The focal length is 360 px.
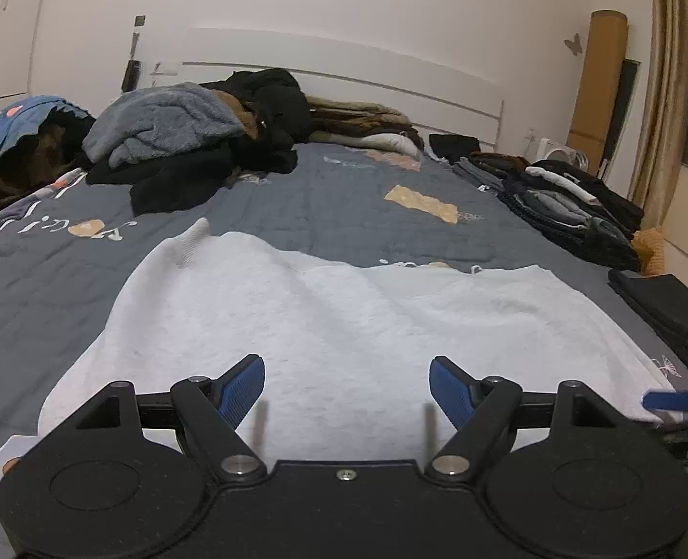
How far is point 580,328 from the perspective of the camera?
29.1 centimetres

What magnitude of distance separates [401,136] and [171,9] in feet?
4.667

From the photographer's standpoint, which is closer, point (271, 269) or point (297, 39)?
point (271, 269)

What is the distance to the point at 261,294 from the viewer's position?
0.810ft

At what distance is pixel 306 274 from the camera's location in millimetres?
295

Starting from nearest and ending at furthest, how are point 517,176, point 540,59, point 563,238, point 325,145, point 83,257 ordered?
1. point 83,257
2. point 563,238
3. point 517,176
4. point 325,145
5. point 540,59

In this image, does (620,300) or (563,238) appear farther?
(563,238)

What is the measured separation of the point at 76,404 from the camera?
160 millimetres

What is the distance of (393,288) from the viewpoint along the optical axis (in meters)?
0.321

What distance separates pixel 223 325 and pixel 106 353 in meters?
0.081

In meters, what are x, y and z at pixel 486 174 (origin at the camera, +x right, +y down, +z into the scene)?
(0.536, -0.393, 1.240)

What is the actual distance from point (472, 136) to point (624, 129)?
94.6 centimetres

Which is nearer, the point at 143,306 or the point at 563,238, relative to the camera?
the point at 143,306

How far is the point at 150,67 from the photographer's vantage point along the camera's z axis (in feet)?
4.840

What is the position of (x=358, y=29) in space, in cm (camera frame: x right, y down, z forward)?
(7.3, -127.0, 150.4)

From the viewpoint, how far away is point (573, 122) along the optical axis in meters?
1.727

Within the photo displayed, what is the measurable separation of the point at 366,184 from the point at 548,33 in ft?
6.013

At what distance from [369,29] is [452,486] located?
6.433ft

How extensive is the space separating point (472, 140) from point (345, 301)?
180.9cm

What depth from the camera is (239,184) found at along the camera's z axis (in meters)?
0.735

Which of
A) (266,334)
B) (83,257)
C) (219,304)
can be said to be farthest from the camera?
(83,257)

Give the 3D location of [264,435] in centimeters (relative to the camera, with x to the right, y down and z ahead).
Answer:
(-3.7, 7.3, 15.5)

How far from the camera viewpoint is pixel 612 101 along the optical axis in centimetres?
143.1
